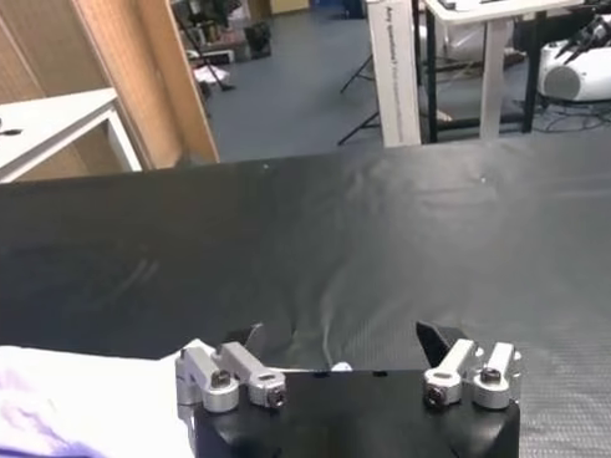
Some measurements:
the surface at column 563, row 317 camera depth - 28.7 cm.
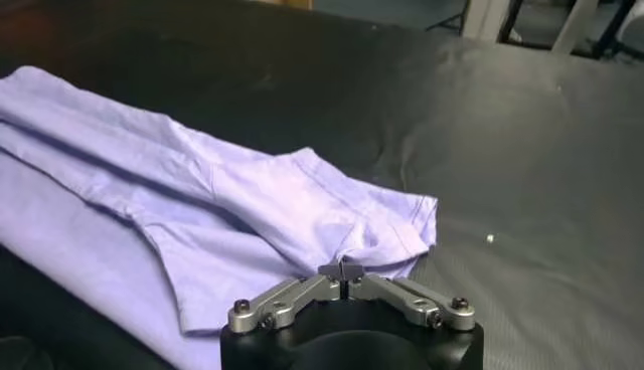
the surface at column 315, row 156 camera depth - 33.1 cm.
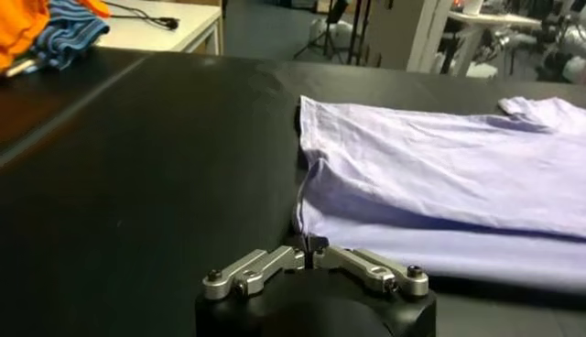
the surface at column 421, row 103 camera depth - 48.6 cm.
